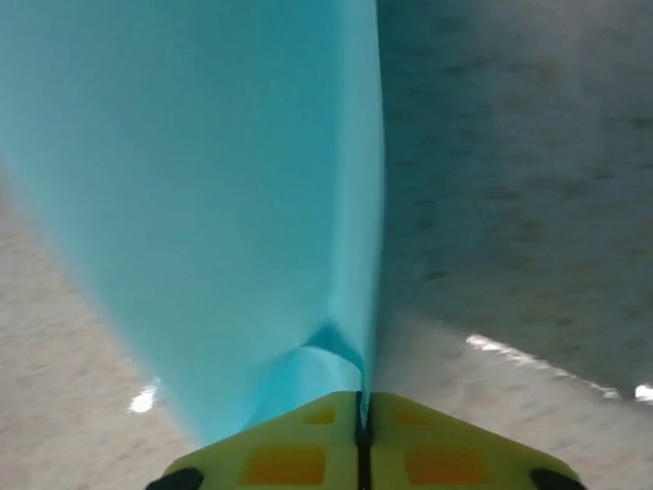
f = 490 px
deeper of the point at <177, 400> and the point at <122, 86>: the point at <177, 400>
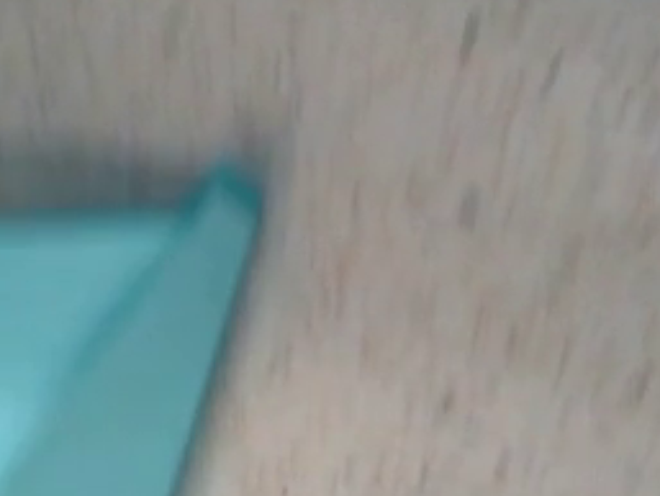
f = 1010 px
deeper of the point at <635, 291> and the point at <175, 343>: the point at <175, 343>
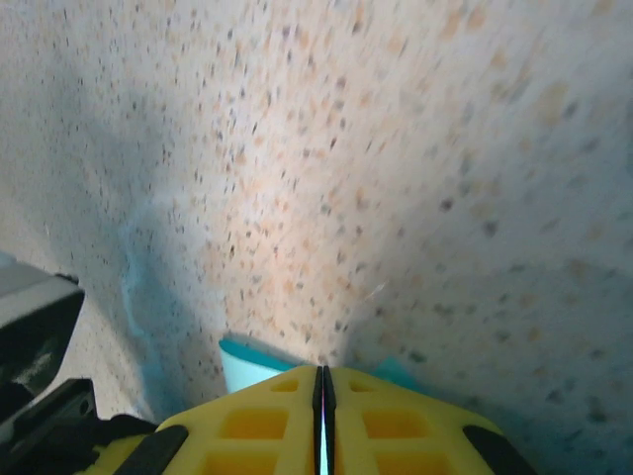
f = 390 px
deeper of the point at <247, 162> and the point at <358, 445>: the point at <247, 162>
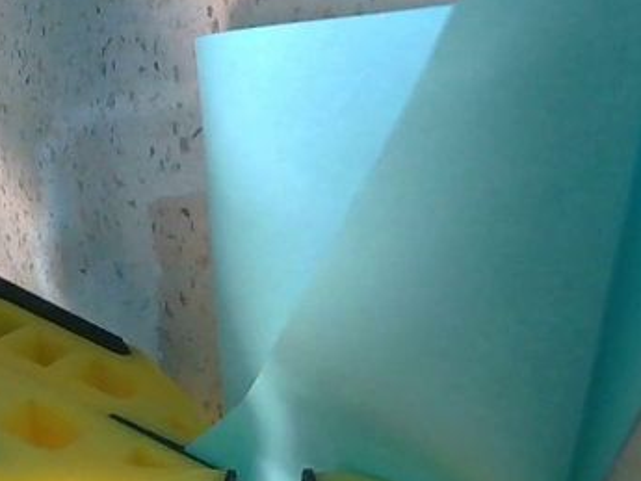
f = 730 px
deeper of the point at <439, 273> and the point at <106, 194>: the point at <106, 194>
